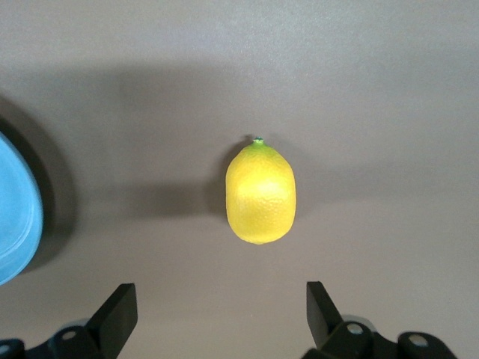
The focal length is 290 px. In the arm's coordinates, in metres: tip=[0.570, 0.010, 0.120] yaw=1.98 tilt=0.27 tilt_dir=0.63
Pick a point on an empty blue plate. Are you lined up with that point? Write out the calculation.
Empty blue plate: at (15, 217)
Where the gripper would land: (220, 195)
Error right in the image ≈ -0.185 m
Error up in the image ≈ -0.008 m
Image right, in the arm's axes = (cos(yaw), sin(yaw)) = (cos(1.98), sin(1.98)) = (-0.398, 0.917)
Image up, in the arm's axes = (-sin(yaw), cos(yaw)) = (-0.917, -0.398)
Move = error right * image right + error up * image up = -0.185 * (-0.398, 0.917) + (-0.008) * (-0.917, -0.398) = (0.081, -0.166) m
Goal = tip + move = (0.570, 0.010) + (0.081, -0.166) = (0.651, -0.156) m
Distance to move = sqrt(0.081^2 + (-0.166)^2) = 0.185 m
Lined up (within 0.02 m)? 0.185 >= 0.02, so no
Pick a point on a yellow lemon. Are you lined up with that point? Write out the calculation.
Yellow lemon: at (261, 193)
Where the gripper would land: (220, 195)
Error right in the image ≈ 0.031 m
Error up in the image ≈ 0.027 m
Image right, in the arm's axes = (cos(yaw), sin(yaw)) = (cos(1.98), sin(1.98)) = (-0.398, 0.917)
Image up, in the arm's axes = (-sin(yaw), cos(yaw)) = (-0.917, -0.398)
Move = error right * image right + error up * image up = 0.031 * (-0.398, 0.917) + 0.027 * (-0.917, -0.398) = (-0.037, 0.018) m
Goal = tip + move = (0.570, 0.010) + (-0.037, 0.018) = (0.533, 0.028) m
Distance to move = sqrt((-0.037)^2 + 0.018^2) = 0.041 m
Lined up (within 0.02 m)? 0.041 >= 0.02, so no
